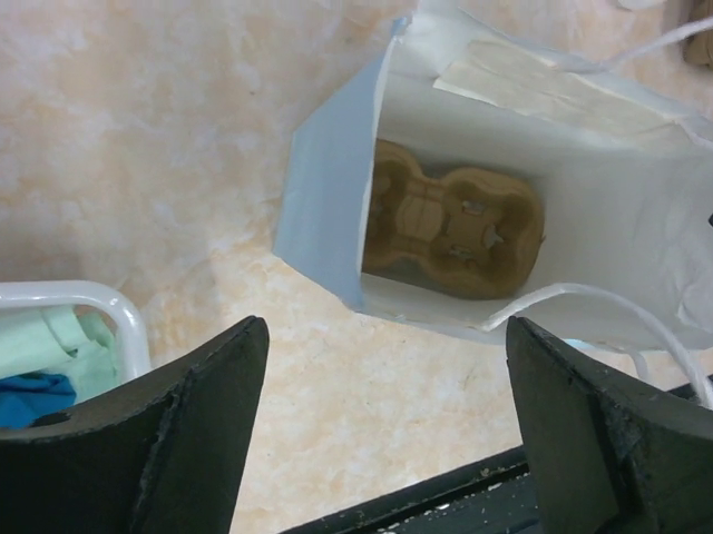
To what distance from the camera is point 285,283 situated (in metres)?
0.44

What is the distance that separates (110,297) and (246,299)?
0.451 ft

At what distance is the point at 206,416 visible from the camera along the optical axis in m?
0.10

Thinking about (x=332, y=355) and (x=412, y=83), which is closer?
(x=412, y=83)

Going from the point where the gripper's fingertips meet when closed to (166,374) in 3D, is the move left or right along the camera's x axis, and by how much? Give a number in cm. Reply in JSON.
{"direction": "left", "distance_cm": 4.8}

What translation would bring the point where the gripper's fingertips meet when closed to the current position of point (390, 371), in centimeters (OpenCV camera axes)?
(2.5, 8.3, 32.4)

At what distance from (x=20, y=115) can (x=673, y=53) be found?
66.8cm

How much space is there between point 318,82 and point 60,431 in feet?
1.34

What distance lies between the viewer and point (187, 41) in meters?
0.40

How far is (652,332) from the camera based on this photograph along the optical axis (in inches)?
11.01

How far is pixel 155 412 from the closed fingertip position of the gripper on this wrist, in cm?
8.0

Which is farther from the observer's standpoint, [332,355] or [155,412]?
[332,355]

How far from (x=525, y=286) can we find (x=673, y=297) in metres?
0.15

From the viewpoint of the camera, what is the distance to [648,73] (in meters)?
0.54

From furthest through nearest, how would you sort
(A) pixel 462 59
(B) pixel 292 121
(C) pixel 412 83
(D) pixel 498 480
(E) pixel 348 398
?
(D) pixel 498 480 → (E) pixel 348 398 → (B) pixel 292 121 → (C) pixel 412 83 → (A) pixel 462 59

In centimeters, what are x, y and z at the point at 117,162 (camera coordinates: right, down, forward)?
(-18.9, -8.3, 39.2)

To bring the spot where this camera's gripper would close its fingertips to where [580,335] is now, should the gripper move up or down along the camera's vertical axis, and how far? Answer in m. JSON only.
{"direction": "down", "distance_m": 0.025}

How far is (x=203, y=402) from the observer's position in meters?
0.10

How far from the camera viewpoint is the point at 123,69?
387 mm

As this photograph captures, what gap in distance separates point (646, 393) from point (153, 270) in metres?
0.39

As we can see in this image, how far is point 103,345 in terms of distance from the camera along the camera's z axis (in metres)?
0.36

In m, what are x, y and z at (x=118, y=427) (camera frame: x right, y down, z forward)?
(-0.034, 0.023, 0.070)

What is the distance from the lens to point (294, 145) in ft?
1.34

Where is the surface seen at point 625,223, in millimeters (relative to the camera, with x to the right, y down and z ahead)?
(183, -30, 315)

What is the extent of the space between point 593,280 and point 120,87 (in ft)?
1.29

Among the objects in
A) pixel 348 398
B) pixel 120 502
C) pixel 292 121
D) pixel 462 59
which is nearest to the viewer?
pixel 120 502
